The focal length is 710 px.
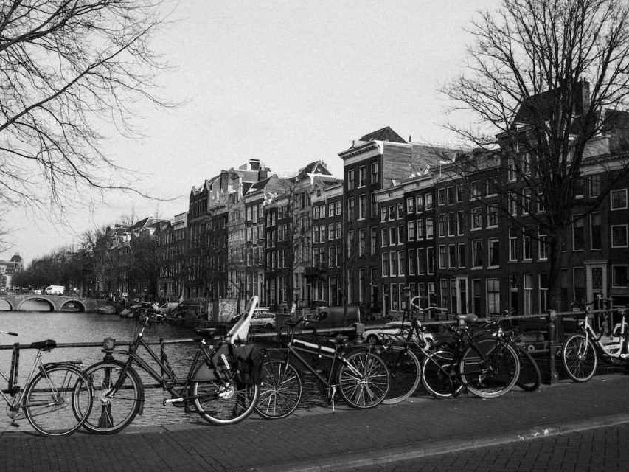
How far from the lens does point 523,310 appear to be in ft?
145

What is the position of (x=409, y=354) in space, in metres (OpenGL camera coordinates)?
(1.32, -1.64, -9.87)

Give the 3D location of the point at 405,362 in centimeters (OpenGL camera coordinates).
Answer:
(127, -177, -997)

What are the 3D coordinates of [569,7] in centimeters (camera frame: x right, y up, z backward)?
(923, 825, -2587)

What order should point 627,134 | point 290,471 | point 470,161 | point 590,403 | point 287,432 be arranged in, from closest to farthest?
point 290,471 → point 287,432 → point 590,403 → point 470,161 → point 627,134

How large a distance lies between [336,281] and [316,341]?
53916mm

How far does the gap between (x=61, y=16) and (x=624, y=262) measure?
3465 centimetres

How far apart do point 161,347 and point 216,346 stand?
0.68m

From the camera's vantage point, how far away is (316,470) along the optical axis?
21.6 ft

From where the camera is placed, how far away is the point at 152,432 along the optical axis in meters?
7.90

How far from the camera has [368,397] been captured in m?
9.42

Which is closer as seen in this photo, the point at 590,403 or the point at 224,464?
the point at 224,464

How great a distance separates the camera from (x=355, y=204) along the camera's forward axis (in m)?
62.6

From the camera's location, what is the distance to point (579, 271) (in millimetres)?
40776

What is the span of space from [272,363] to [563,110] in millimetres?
20485

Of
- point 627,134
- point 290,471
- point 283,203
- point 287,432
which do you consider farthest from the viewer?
point 283,203

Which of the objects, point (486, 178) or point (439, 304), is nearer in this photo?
point (486, 178)

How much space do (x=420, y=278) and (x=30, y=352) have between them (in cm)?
3010

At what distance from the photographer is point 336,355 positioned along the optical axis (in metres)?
9.32

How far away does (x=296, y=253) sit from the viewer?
7117cm

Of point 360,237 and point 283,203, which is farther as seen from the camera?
point 283,203

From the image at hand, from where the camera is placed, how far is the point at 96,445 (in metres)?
7.29

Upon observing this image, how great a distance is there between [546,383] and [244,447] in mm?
6021
